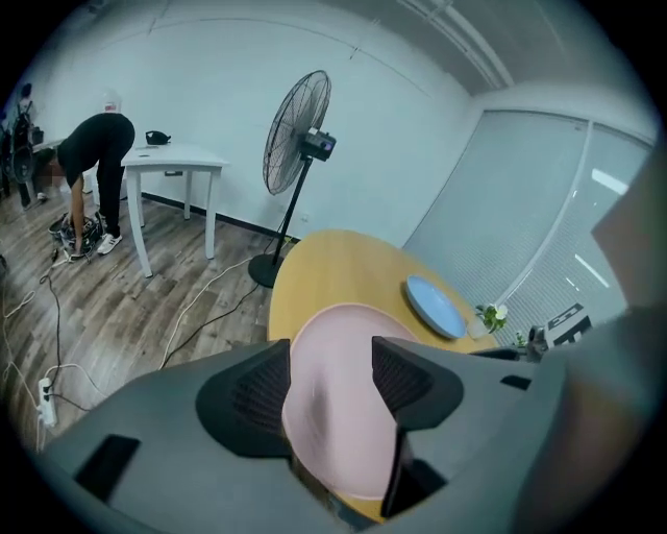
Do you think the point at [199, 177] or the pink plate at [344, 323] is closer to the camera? The pink plate at [344, 323].
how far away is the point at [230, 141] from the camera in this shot Roughly 1.109 m.
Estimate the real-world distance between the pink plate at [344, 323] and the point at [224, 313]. Roughly 0.940 m.
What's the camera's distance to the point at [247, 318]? Roughly 0.896 m.
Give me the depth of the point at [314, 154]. Roughly 0.827 m.
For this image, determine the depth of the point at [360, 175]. Roughly 1.386 m.
